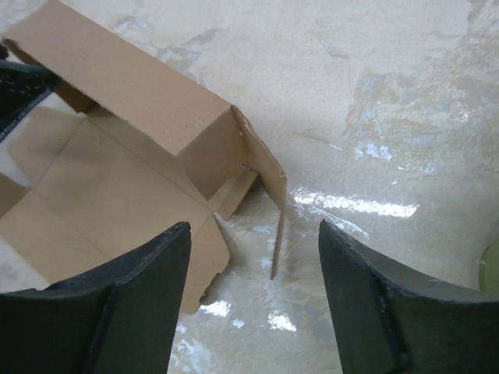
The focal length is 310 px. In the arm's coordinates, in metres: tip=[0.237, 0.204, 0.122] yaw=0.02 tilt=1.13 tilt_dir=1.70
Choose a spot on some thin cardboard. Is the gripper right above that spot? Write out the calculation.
Thin cardboard: at (94, 169)
Spot straight below the gripper: (284, 244)
Offset right in the picture ≈ -0.186 m
Offset up in the picture ≈ 0.076 m
Picture right, in the arm's axes = (cos(yaw), sin(yaw)) = (cos(0.02), sin(0.02)) = (1.000, 0.020)
Picture up, in the arm's axes = (-sin(yaw), cos(yaw)) = (-0.020, 1.000)
Move = offset right × picture right + offset up × picture up = -0.186 × (1.000, 0.020) + 0.076 × (-0.020, 1.000) = (-0.188, 0.072) m
New position = tip + move = (0.237, 0.204) + (-0.188, 0.072) = (0.049, 0.276) m
Distance to move = √((-0.188)² + 0.072²) = 0.201 m
Lined up (within 0.02 m)? 0.201 ≥ 0.02, so no
